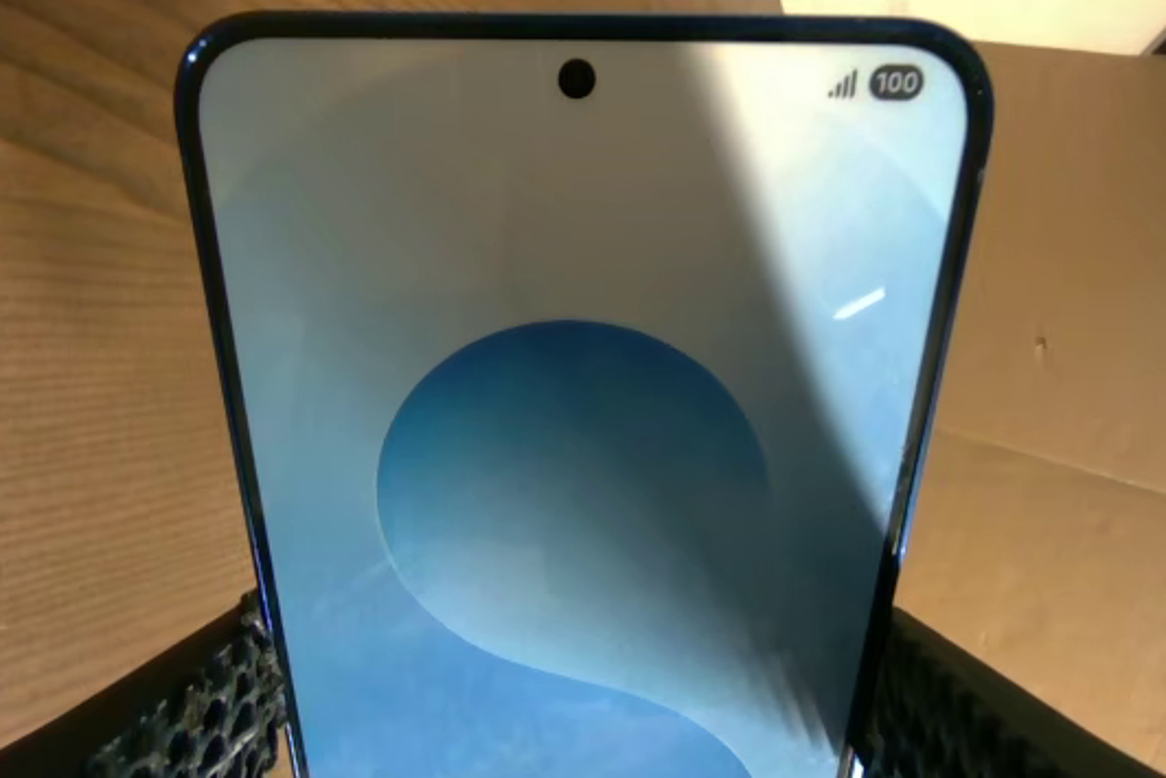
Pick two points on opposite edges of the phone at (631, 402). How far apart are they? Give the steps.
Physical size ≈ 7.6 cm
Edge pixels: (225, 398), (929, 405)
Apparent size = √((929 - 225)² + (405 - 398)²) = 704 px
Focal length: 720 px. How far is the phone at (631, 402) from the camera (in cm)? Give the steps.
Depth = focal length · physical size / apparent size = 720 · 7.6 / 704 = 7.8 cm
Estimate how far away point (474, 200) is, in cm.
7.0
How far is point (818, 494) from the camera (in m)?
0.08
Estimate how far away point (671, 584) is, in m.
0.08
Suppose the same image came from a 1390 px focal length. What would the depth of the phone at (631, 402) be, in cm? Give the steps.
Depth = focal length · physical size / apparent size = 1390 · 7.6 / 704 = 15.0 cm
